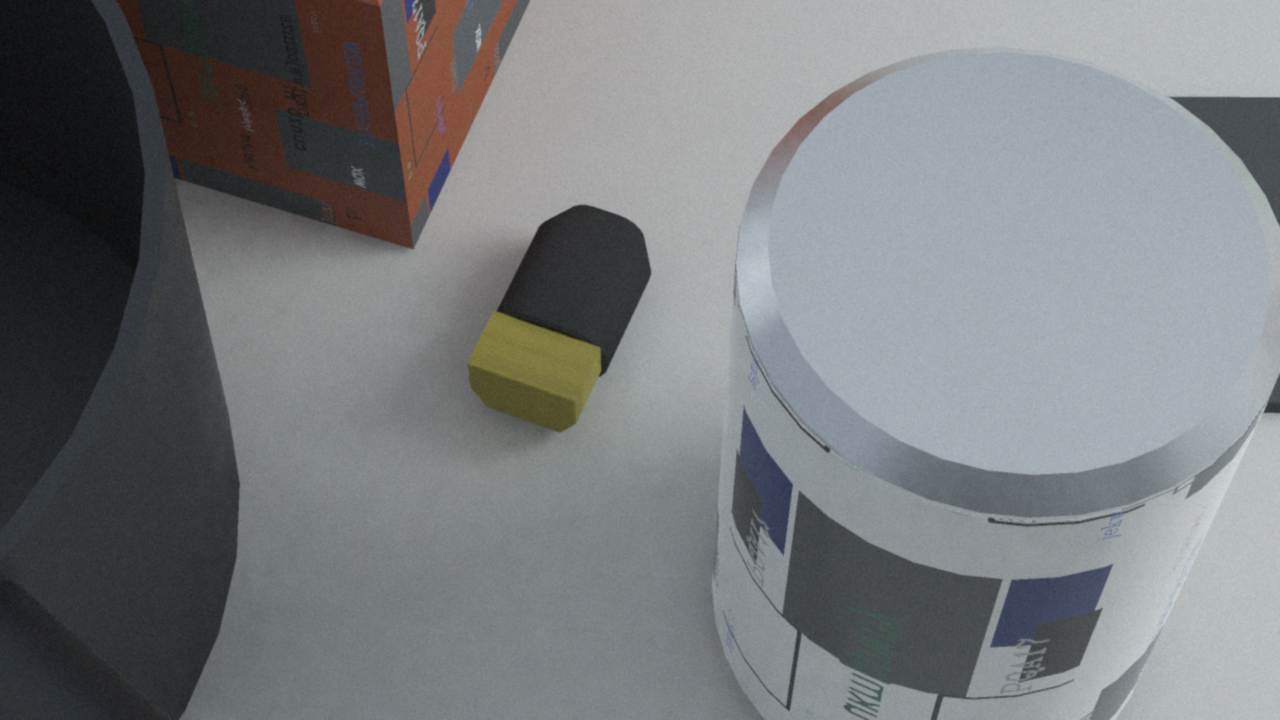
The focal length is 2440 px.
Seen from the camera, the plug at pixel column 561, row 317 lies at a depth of 17 inches.
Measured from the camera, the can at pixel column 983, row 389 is 12 inches away.
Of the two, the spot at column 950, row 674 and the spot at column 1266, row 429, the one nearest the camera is the spot at column 950, row 674.
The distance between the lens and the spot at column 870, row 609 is 13 inches.
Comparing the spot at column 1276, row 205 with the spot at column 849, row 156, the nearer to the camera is the spot at column 849, row 156.
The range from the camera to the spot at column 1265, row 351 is 12 inches.
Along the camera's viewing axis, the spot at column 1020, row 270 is 13 inches out.
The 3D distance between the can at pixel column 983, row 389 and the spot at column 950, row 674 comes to 2 inches.
